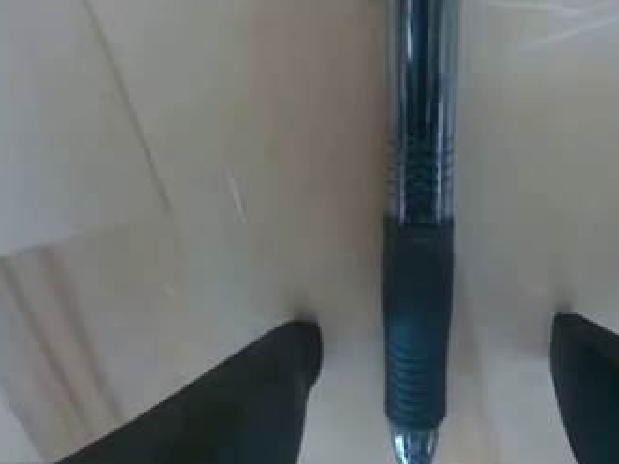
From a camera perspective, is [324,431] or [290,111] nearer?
[290,111]

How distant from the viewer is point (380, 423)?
0.11 metres

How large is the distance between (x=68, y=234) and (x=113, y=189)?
1.1 cm

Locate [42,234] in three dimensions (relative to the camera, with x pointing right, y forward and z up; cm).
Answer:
(-4.0, 9.7, 0.0)

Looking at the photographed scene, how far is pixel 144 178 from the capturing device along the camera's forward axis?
92mm

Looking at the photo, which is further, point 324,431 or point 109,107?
point 324,431

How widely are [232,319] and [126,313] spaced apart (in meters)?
0.02

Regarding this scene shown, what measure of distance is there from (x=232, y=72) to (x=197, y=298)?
0.04 m

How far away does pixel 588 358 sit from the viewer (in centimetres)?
8.7

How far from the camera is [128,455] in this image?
0.205 feet

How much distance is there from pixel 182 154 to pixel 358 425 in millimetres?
56

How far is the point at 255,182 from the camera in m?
0.09

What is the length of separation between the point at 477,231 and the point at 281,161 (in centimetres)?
3.2

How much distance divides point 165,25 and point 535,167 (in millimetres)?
55

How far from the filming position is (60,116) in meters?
0.09

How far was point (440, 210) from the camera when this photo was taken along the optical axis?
8.8 centimetres

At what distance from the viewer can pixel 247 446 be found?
0.243 ft

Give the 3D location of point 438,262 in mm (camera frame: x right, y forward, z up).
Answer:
(20, 91, -5)

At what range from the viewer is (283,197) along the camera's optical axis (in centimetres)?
9.2

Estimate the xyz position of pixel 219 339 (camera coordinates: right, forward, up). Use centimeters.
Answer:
(-1.4, 10.3, -1.8)

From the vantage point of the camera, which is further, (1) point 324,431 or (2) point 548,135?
(1) point 324,431
